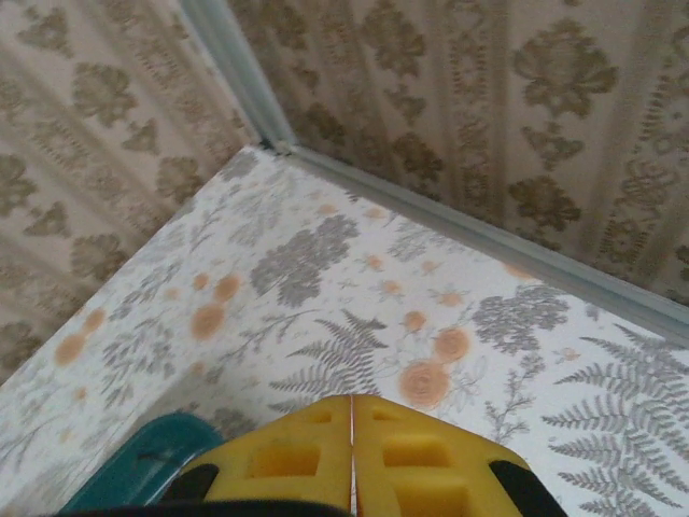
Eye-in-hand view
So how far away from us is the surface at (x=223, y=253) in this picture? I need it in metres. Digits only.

0.494

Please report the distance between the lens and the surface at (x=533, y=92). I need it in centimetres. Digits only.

29.7

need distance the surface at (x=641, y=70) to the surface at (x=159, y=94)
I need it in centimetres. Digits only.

47.8

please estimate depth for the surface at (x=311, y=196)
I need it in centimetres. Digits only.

50.2

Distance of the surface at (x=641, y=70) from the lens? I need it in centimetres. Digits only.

23.9

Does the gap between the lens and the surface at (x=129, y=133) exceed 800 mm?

No

